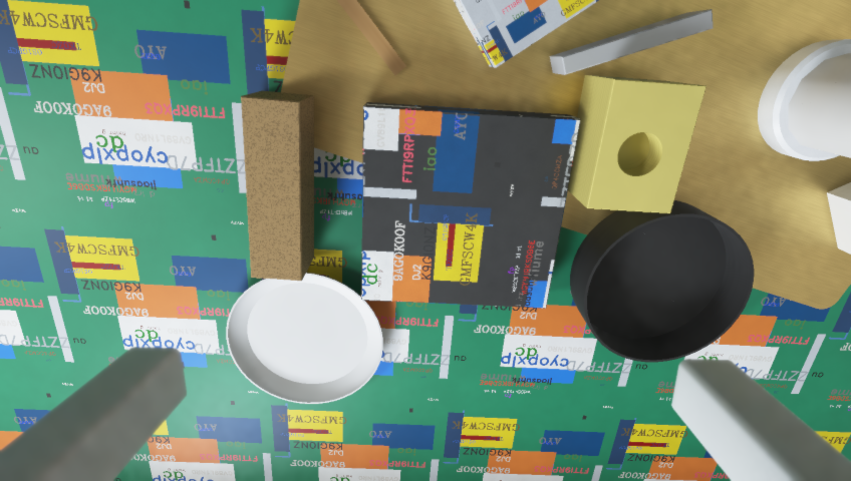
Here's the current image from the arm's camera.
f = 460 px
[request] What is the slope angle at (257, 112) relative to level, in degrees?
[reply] 0 degrees.
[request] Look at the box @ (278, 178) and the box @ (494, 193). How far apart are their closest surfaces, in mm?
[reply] 42 mm.
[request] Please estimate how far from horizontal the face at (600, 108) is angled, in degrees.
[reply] 90 degrees.
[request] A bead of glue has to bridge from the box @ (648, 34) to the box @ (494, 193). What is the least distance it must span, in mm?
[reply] 30 mm.
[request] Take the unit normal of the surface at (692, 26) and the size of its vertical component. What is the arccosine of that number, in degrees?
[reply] 0 degrees.
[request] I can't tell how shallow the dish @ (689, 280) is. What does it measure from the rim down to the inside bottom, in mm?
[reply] 33 mm.
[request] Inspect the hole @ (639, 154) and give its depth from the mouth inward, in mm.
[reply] 19 mm.
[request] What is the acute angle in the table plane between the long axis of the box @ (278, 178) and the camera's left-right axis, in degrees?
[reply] 85 degrees.
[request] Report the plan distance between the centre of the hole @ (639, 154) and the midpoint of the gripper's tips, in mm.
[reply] 154 mm.
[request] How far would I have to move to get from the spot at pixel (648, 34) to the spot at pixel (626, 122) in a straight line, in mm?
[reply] 64 mm.
